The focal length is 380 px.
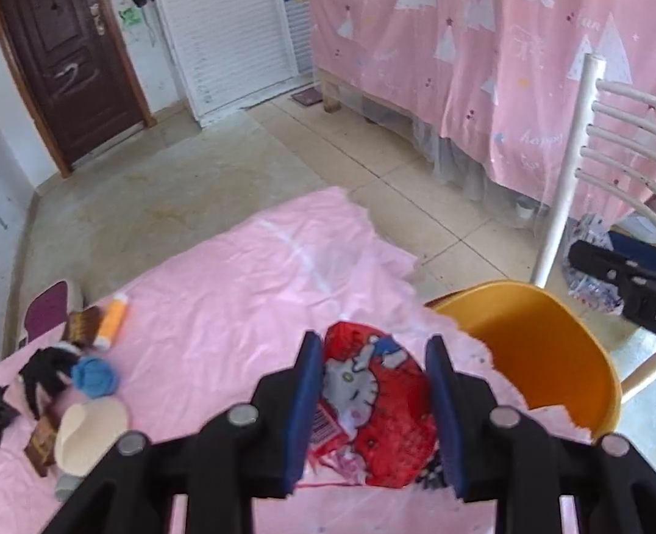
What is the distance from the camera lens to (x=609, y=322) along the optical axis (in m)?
0.924

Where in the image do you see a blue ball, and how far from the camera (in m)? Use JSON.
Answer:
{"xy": [96, 376], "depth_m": 0.246}

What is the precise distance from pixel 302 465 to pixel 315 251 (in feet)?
0.781

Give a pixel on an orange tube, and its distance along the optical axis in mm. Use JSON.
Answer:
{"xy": [114, 321], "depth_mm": 294}

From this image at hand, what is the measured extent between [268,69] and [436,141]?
152.0cm

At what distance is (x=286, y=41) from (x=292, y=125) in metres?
0.723

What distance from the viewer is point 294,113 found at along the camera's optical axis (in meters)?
2.170

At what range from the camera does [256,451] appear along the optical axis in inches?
2.83

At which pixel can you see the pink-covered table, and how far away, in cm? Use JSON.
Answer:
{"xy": [221, 300], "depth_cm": 29.0}

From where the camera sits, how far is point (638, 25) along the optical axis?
567 mm

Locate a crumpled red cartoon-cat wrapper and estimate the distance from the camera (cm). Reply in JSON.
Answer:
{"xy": [379, 410], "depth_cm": 10.2}

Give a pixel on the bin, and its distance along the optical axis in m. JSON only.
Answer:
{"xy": [550, 349], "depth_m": 0.379}

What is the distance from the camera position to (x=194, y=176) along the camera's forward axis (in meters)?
1.906

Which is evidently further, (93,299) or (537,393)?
(93,299)

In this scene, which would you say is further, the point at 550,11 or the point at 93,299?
the point at 93,299

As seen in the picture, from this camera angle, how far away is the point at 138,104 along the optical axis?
96.70 inches

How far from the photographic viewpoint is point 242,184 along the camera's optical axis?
1762mm

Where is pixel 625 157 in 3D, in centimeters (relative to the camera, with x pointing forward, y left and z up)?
(72.3, -76.7, 28.8)

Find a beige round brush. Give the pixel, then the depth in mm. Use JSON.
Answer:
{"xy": [89, 437], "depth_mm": 209}

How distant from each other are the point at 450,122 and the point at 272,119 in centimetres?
127.2

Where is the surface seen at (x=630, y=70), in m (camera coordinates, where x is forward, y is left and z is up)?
(0.661, -0.802, 0.538)

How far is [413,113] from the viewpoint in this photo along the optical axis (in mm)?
1422

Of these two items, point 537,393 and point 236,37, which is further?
point 236,37
